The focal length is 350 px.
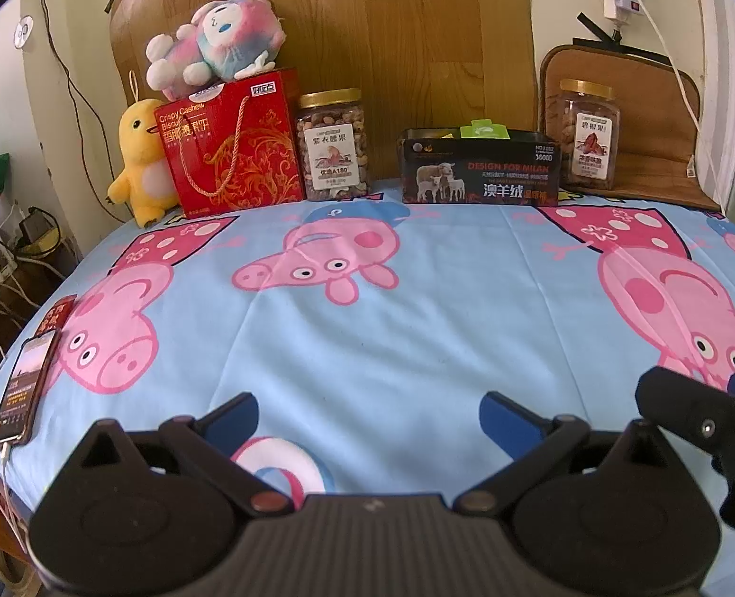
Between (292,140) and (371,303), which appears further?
(292,140)

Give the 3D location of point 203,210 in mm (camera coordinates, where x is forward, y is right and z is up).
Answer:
(496, -255, 139)

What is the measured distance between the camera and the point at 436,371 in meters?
0.211

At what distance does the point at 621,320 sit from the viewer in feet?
0.722

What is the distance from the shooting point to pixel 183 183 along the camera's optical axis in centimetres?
46.7

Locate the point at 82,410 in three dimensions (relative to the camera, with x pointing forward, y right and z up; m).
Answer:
(0.208, -0.235, -0.088)

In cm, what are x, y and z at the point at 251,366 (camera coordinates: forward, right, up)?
(23.1, -8.0, -4.7)

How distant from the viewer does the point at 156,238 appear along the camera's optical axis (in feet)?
1.518

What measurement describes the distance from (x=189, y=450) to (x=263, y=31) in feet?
1.668

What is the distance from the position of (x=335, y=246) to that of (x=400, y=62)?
1.151 feet

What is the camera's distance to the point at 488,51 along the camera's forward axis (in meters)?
0.435

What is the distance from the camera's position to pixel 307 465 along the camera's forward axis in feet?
0.543

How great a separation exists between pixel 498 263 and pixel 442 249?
55 mm

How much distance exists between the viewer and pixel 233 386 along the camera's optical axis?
21.9 centimetres

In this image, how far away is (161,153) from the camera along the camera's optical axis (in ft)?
1.487

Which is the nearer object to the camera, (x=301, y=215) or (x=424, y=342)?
(x=424, y=342)

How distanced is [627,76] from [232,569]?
0.720 metres

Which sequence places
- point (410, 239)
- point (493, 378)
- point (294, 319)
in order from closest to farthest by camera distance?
1. point (493, 378)
2. point (294, 319)
3. point (410, 239)

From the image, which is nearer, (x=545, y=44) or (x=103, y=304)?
(x=103, y=304)

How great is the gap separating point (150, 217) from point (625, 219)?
713 millimetres

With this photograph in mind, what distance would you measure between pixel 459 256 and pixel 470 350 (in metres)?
0.116

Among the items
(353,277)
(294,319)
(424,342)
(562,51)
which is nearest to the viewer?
(424,342)

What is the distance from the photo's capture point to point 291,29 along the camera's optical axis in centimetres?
43.8
